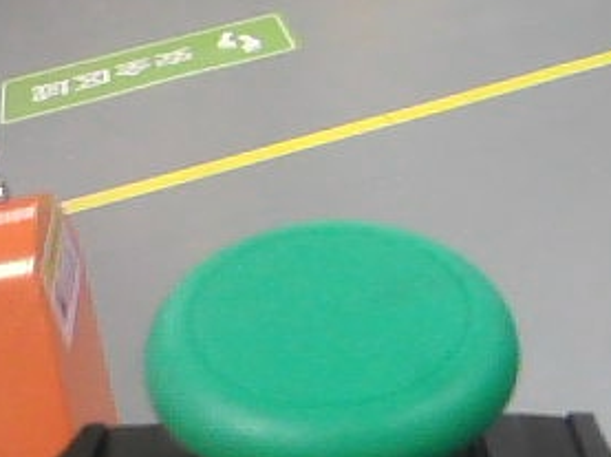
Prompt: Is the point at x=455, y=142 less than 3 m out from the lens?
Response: yes

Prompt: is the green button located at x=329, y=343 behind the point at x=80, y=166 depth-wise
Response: no

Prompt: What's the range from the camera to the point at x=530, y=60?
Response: 2.47 m or so.

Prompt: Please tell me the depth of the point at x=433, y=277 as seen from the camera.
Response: 0.12 m from the camera.

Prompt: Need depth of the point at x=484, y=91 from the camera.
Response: That's 2.39 m.

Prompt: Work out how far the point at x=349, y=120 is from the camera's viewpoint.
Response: It's about 2.40 m away.

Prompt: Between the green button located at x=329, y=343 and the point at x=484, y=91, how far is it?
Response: roughly 2.34 m

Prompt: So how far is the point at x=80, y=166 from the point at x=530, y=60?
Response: Around 1.04 m.

